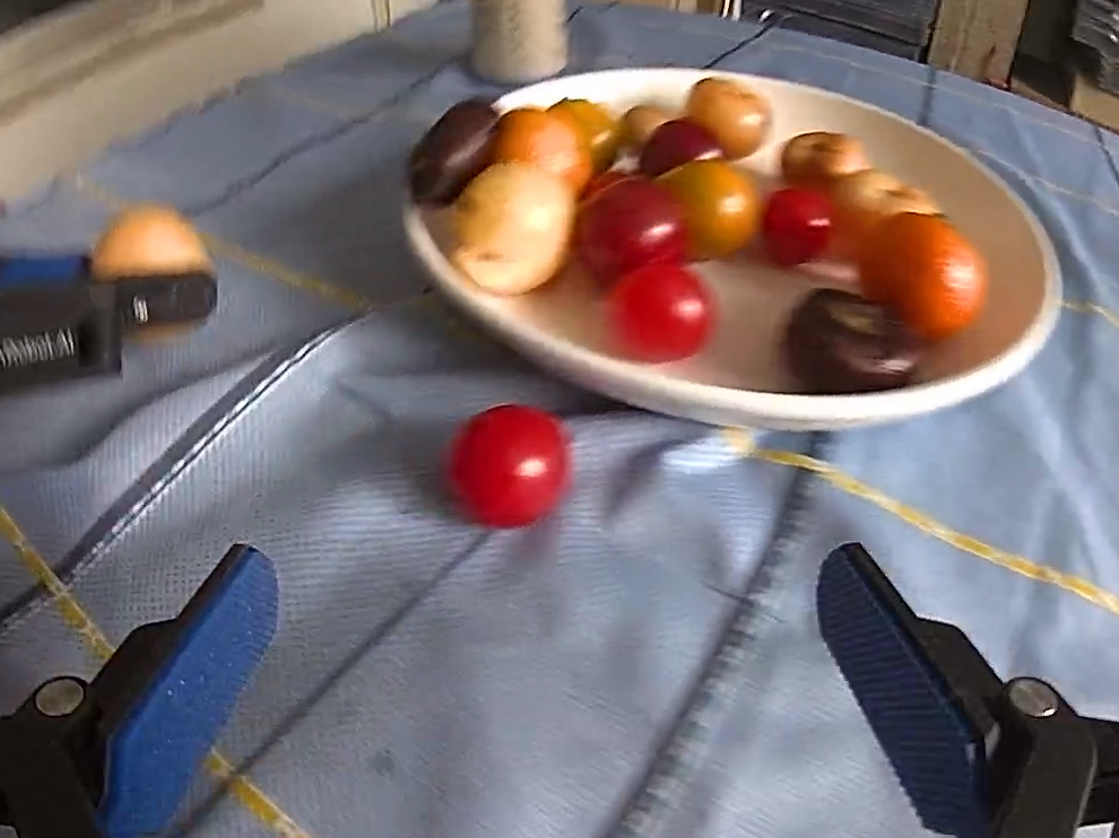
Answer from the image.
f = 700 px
Query: If you pan a magnifier downward starting at the photo's top edge, which of the red fruit located at (796,218) or the tomato located at (508,457) does it pass over first?
Result: the red fruit
Query: If y increases upward from the bottom of the image, is the y of the red fruit located at (796,218) minus the y of the tomato located at (508,457) positive or negative?
Result: positive
Query: If the camera may only move in a straight line, which of the red fruit located at (796,218) or the tomato located at (508,457) is the shorter trip to bump?
Result: the tomato
Query: Which way would you flick the red fruit located at (796,218), left or right from the camera's view, to widen its gap to the tomato located at (508,457)?
Result: right
Query: If the wrist rolled 180 degrees so the camera is upside down, would the tomato located at (508,457) show up to the left or right of the red fruit located at (796,218)?
Result: right
Query: Towing the red fruit located at (796,218) and the tomato located at (508,457) away from the lens together, is the tomato located at (508,457) the trailing one?
Result: yes
